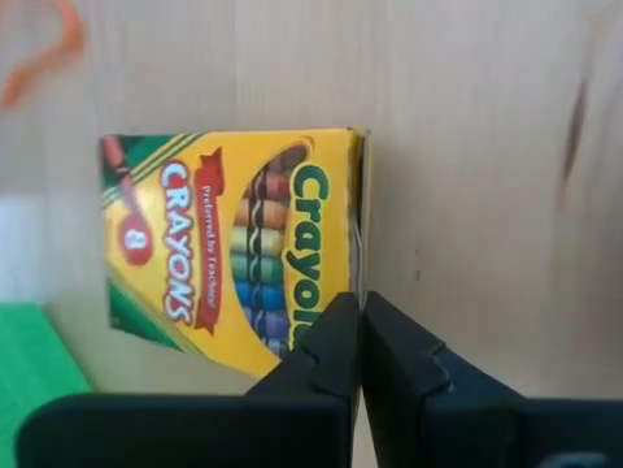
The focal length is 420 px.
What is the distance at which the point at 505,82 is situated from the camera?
0.11 meters

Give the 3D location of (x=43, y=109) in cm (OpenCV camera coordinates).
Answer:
(-11.1, -5.1, 17.3)

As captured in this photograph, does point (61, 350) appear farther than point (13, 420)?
Yes

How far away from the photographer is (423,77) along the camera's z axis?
0.12 metres

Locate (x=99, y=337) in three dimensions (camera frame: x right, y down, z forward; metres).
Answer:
(-0.087, 0.042, 0.172)

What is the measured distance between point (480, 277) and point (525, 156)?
1.35 inches

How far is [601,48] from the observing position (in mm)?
101

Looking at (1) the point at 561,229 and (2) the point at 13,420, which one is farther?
(2) the point at 13,420

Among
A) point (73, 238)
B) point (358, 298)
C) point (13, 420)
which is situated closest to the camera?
point (358, 298)

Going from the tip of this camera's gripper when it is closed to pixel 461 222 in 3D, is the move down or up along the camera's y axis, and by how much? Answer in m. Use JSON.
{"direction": "up", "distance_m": 0.023}

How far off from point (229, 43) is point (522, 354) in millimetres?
130

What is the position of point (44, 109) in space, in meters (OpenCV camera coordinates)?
(-0.110, -0.051, 0.173)

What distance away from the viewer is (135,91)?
15.5 centimetres

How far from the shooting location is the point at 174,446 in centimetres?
3.6

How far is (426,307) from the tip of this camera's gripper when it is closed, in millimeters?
26

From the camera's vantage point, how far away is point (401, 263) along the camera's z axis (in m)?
0.12

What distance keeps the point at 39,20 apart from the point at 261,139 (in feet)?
0.42

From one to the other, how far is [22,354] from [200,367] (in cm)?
7.3

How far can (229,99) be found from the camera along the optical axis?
0.461ft

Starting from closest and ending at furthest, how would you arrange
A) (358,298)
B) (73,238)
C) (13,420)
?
(358,298) → (13,420) → (73,238)

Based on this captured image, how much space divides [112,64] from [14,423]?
0.13m

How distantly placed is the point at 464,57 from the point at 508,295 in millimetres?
65

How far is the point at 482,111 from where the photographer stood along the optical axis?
0.11 m

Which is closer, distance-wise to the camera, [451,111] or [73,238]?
[451,111]

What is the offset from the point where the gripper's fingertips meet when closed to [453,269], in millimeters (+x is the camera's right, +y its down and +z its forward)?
(29, -10, 9)

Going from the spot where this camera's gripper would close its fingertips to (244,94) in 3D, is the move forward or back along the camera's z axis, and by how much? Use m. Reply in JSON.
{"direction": "forward", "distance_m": 0.029}

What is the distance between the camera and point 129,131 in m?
0.16
